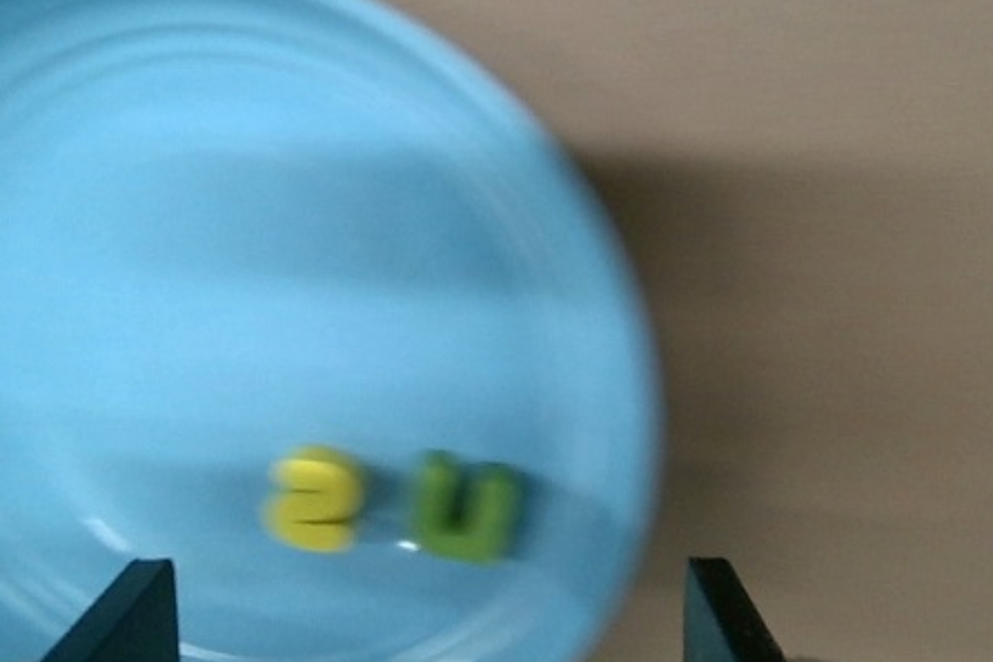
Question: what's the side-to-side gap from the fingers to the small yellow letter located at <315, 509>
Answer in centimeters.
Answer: left 3.0 cm

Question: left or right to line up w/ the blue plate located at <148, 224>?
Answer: left

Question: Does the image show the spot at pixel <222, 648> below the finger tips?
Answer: yes

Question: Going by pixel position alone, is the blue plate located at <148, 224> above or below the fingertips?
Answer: above

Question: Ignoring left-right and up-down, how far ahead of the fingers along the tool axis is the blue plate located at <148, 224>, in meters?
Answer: 0.035 m

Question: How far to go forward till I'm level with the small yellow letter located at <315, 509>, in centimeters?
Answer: 3.5 cm

